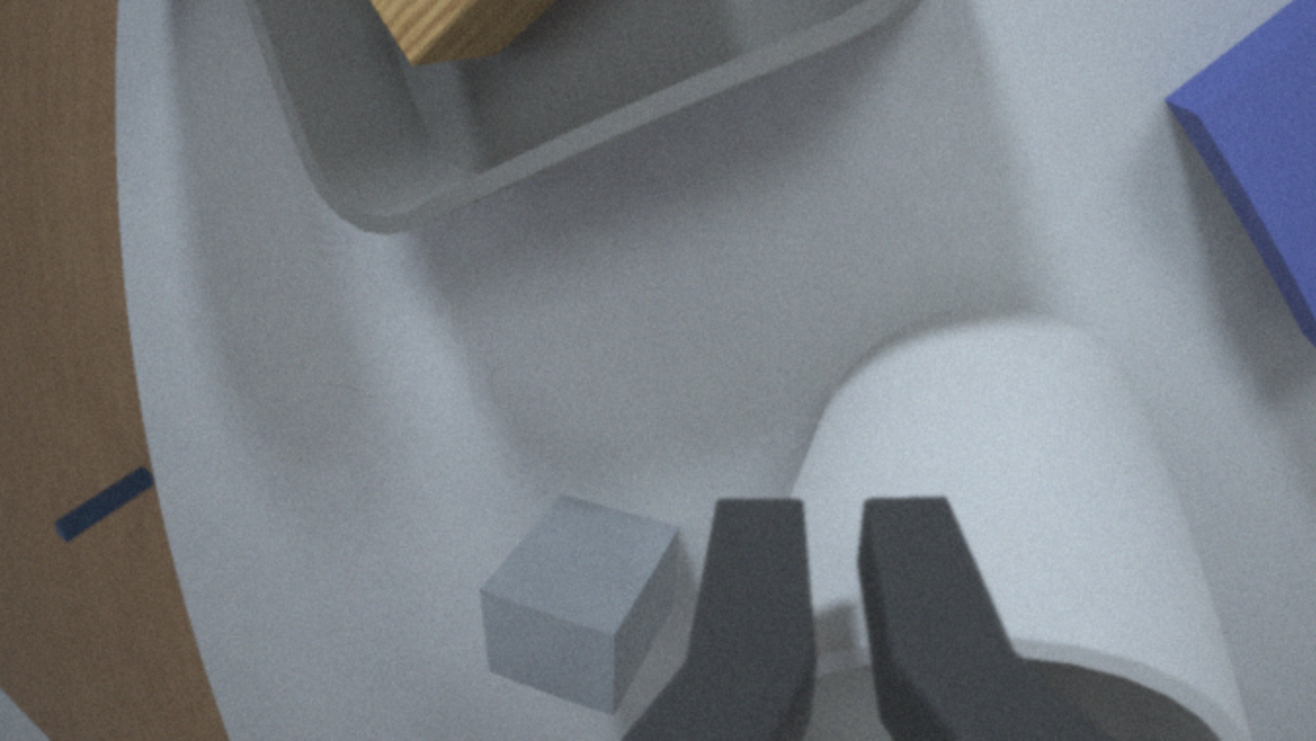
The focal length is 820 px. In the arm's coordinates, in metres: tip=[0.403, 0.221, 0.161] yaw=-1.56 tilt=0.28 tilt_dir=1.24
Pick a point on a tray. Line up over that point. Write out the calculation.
Tray: at (611, 39)
Where the gripper would land: (908, 259)
Gap right in the picture ≈ -0.073 m
Gap up in the picture ≈ 0.051 m
Picture right, in the arm's axes = (cos(yaw), sin(yaw)) = (cos(-1.56), sin(-1.56)) = (0.011, -1.000)
Picture up, in the arm's axes = (-sin(yaw), cos(yaw)) = (1.000, 0.011)
Move = gap right × picture right + gap up × picture up = -0.073 × (0.011, -1.000) + 0.051 × (1.000, 0.011) = (0.050, 0.074) m
Target = tip + move = (0.403, 0.221) + (0.050, 0.074) = (0.453, 0.295) m
Distance to move = √(0.050² + 0.074²) = 0.089 m
Lined up already (within 0.02 m)? 0.089 ≥ 0.02, so no
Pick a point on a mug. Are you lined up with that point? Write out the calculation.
Mug: at (1028, 519)
Where the gripper would land: (908, 259)
Gap right in the picture ≈ 0.026 m
Gap up in the picture ≈ -0.009 m
Picture right, in the arm's axes = (cos(yaw), sin(yaw)) = (cos(-1.56), sin(-1.56)) = (0.011, -1.000)
Picture up, in the arm's axes = (-sin(yaw), cos(yaw)) = (1.000, 0.011)
Move = gap right × picture right + gap up × picture up = 0.026 × (0.011, -1.000) + (-0.009) × (1.000, 0.011) = (-0.009, -0.026) m
Target = tip + move = (0.403, 0.221) + (-0.009, -0.026) = (0.394, 0.195) m
Distance to move = √((-0.009)² + (-0.026)²) = 0.028 m
Lined up (within 0.02 m)? 0.028 ≥ 0.02, so no
